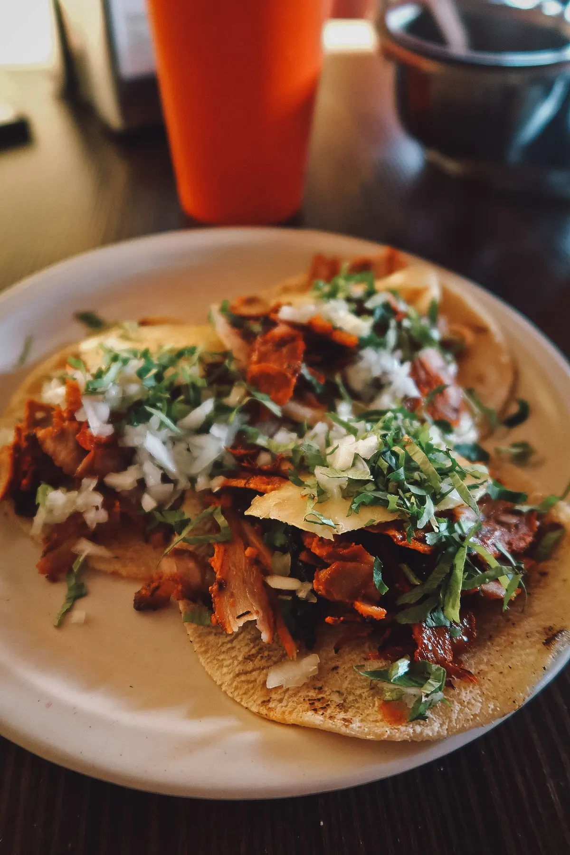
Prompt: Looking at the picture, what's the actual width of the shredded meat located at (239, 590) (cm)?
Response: 1.7 centimetres

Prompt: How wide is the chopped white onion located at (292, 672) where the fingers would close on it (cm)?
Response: 0.8 centimetres

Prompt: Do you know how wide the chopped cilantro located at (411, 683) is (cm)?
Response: 1.6 centimetres

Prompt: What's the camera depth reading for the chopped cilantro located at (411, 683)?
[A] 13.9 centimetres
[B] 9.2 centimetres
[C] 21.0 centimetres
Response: [C]

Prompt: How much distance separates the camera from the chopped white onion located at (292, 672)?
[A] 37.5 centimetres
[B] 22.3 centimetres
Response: [B]

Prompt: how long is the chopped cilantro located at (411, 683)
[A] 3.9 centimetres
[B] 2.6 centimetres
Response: [B]

